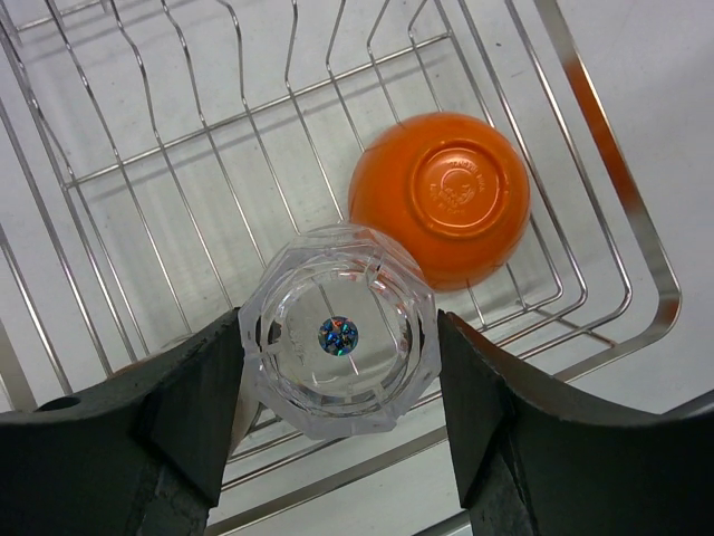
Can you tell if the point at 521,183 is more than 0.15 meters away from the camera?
yep
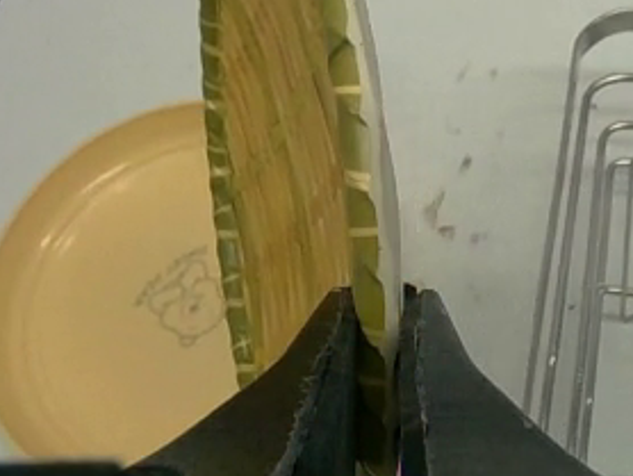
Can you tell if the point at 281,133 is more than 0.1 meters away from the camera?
yep
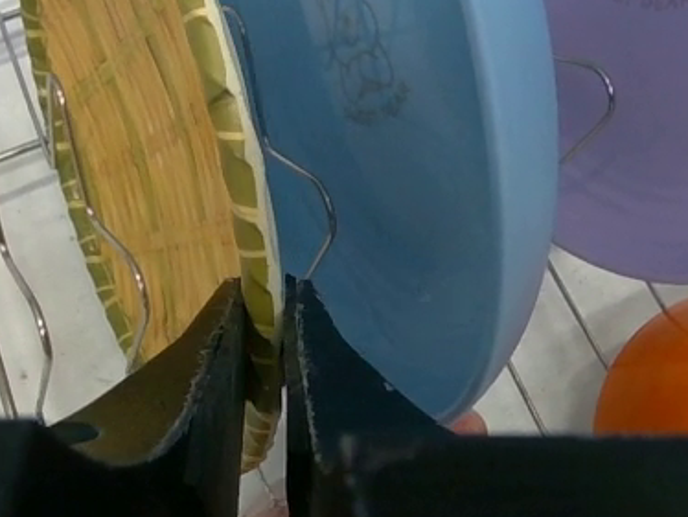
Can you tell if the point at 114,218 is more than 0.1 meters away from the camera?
yep
